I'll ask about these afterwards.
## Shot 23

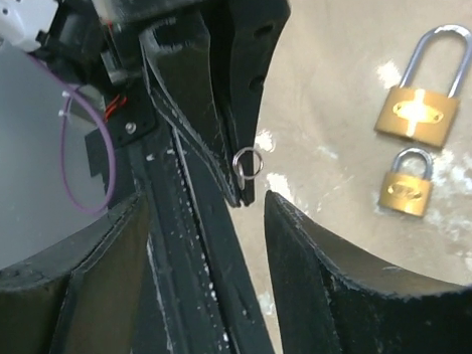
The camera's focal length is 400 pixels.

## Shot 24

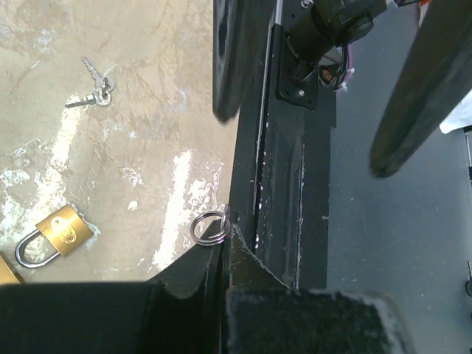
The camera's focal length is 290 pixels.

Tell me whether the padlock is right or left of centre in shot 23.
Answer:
right
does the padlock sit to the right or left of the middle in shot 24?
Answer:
left
